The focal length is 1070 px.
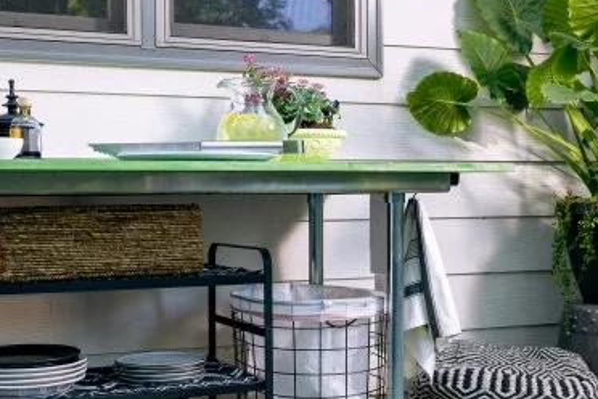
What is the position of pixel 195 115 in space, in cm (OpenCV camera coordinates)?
(-29, -23, 296)

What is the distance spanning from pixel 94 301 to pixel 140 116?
52 centimetres

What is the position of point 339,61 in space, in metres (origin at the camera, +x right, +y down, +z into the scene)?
(0.12, -0.40, 3.15)

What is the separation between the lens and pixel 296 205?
123 inches

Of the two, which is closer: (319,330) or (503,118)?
(319,330)

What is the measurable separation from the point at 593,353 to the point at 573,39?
91 cm

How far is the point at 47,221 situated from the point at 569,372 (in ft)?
4.78

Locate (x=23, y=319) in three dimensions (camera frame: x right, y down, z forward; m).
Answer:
(-0.73, 0.32, 2.79)

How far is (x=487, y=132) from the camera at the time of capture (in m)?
3.42

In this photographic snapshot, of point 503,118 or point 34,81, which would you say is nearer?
point 34,81

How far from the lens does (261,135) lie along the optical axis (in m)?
2.65

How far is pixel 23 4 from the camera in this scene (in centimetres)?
281

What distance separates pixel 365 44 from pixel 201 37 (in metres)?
0.51

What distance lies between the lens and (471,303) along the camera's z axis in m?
3.39

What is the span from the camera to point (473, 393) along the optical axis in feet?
9.17

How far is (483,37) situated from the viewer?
3.24m

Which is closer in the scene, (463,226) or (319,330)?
(319,330)

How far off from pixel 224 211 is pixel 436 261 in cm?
70

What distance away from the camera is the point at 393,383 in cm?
259

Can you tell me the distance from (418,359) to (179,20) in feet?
3.75

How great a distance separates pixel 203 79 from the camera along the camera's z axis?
2.97m
